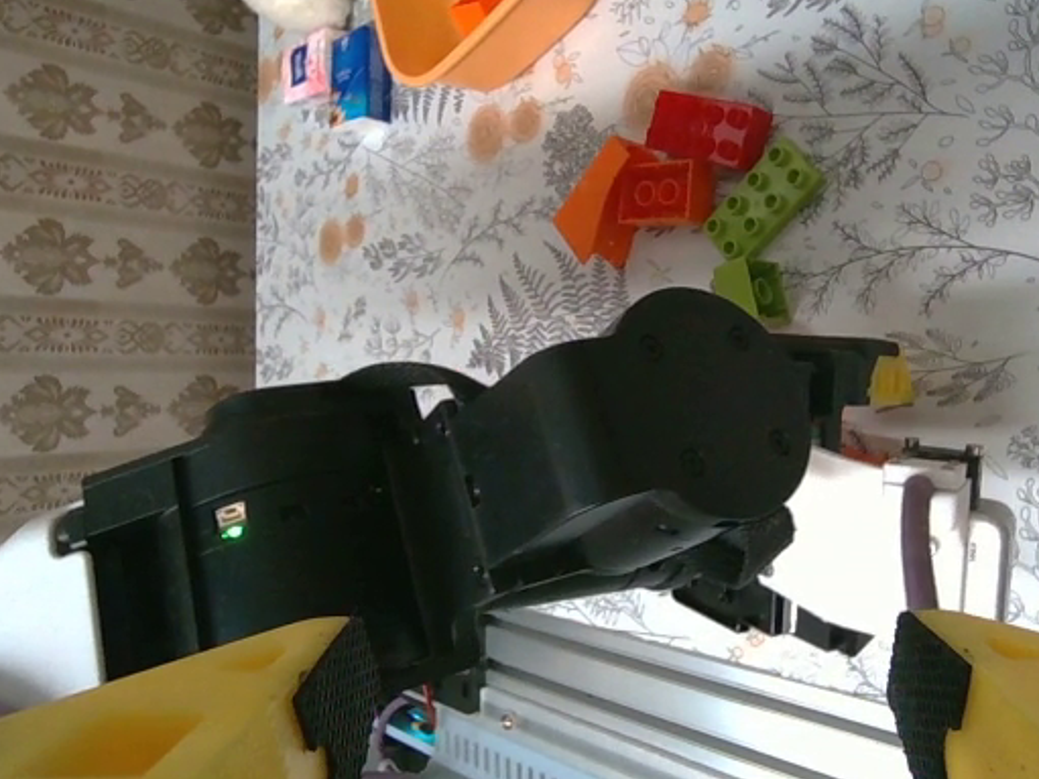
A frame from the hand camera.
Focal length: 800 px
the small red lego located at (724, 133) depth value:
40.0 cm
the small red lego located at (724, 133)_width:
2.9 cm
